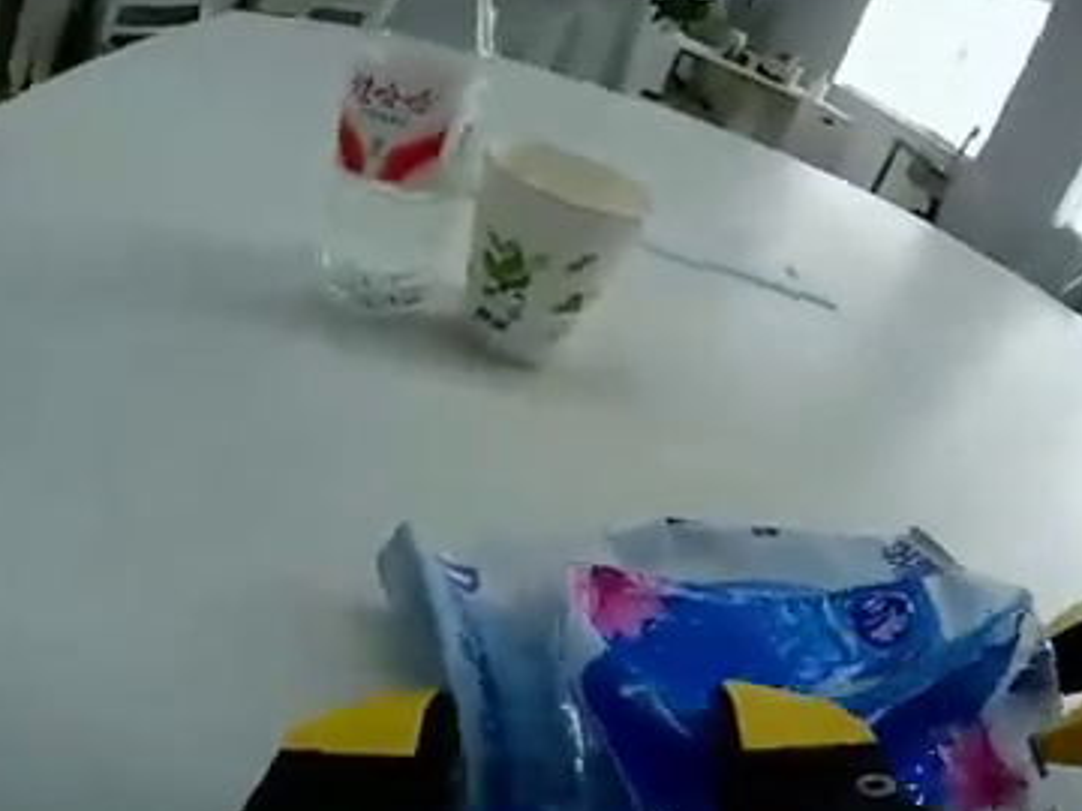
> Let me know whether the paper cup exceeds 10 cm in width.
No
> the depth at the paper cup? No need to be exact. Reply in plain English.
The distance between the lens and the paper cup is 23 cm.
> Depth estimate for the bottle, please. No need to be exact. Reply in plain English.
The bottle has a depth from the camera of 22 cm.
